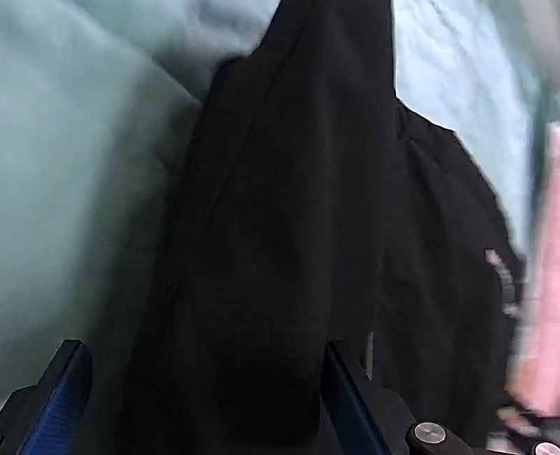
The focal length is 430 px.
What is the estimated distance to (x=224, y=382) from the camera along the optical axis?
105mm

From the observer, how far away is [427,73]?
1.191 ft

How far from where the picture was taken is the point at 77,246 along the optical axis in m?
0.118

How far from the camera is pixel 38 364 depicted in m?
0.105

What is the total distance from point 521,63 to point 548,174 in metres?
0.229

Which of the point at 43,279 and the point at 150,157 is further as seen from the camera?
the point at 150,157

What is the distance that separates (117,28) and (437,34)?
0.375m

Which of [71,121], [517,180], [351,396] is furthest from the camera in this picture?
[517,180]

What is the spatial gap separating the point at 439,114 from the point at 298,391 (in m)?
0.342

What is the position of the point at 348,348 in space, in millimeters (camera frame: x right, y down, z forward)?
(19, 32, 113)

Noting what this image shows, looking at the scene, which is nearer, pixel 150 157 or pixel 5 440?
pixel 5 440

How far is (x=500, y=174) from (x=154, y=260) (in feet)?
1.932

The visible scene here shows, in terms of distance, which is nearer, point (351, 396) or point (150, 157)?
point (351, 396)

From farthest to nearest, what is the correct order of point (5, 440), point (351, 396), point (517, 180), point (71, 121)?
1. point (517, 180)
2. point (71, 121)
3. point (351, 396)
4. point (5, 440)

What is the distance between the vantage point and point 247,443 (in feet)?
0.344

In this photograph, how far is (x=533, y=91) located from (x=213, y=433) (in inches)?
36.24

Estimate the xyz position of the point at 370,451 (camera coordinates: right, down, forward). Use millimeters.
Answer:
(20, 45, 79)

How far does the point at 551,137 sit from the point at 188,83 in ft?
2.893

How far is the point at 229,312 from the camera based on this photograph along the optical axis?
10.6cm

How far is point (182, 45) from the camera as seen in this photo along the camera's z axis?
151mm

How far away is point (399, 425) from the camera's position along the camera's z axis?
0.083 meters

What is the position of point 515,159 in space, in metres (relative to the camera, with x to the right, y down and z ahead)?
(0.418, -0.118, 0.675)

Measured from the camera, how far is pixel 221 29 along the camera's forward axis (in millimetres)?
168
